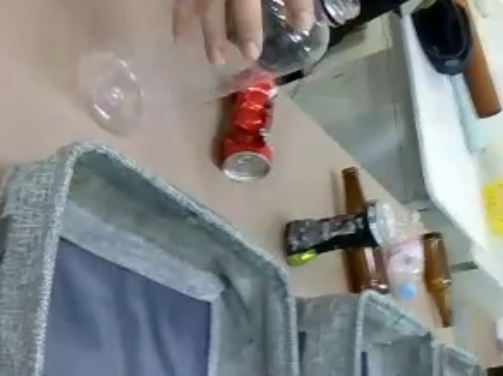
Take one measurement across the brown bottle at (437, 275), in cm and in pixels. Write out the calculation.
True size ≈ 17.0 cm
Edge pixels: (435, 233), (439, 316)
Size in pixels = √((439 - 435)² + (316 - 233)²) = 83 px
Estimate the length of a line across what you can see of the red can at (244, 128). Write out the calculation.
True size ≈ 4.5 cm
Edge pixels: (226, 127), (268, 130)
Size in pixels = √((268 - 226)² + (130 - 127)²) = 42 px
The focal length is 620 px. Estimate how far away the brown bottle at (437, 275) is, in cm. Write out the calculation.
Depth = focal length · true size / size in pixels = 620 · 17.0 / 83 = 127.0 cm
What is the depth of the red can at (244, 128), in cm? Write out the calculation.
Depth = focal length · true size / size in pixels = 620 · 4.5 / 42 = 66.4 cm
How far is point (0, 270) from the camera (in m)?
0.34
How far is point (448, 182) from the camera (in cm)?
168.8
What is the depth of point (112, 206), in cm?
44.4
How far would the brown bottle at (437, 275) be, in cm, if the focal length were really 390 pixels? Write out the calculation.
Depth = focal length · true size / size in pixels = 390 · 17.0 / 83 = 79.9 cm
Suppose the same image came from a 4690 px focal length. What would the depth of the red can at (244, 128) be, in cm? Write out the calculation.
Depth = focal length · true size / size in pixels = 4690 · 4.5 / 42 = 502.5 cm
